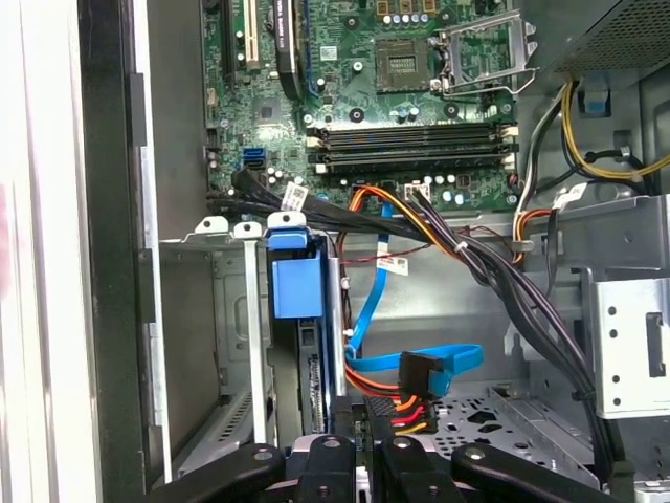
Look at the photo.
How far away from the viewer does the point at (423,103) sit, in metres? 0.330 metres
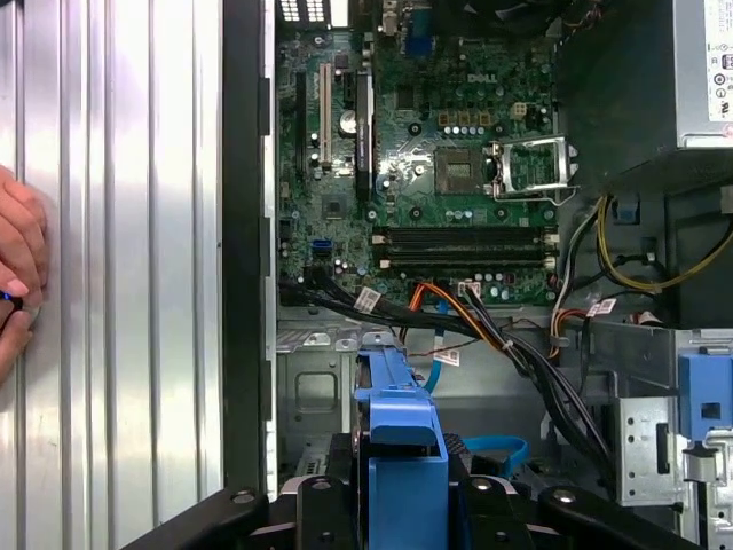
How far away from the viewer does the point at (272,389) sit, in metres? 0.242 metres
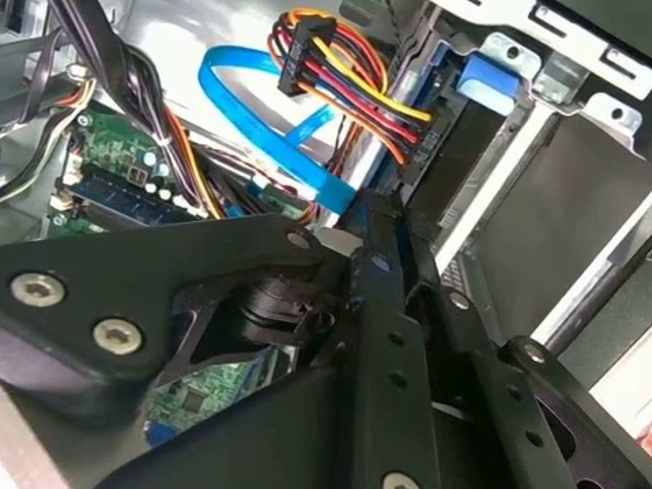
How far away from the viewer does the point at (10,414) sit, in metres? 0.066 metres
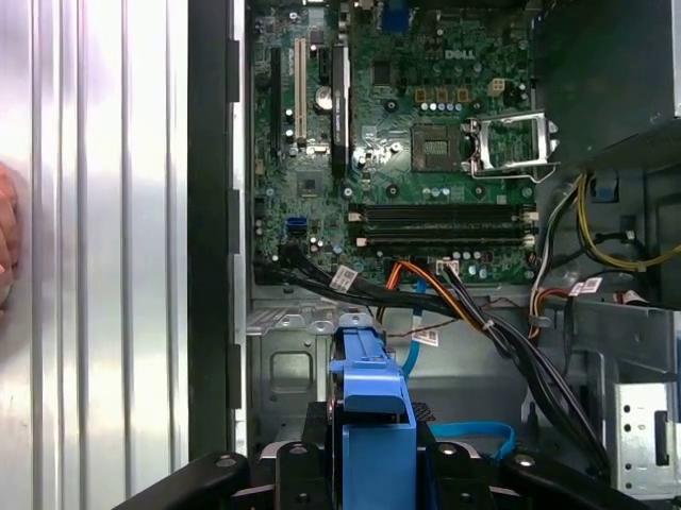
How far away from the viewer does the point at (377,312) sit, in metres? 0.314 metres
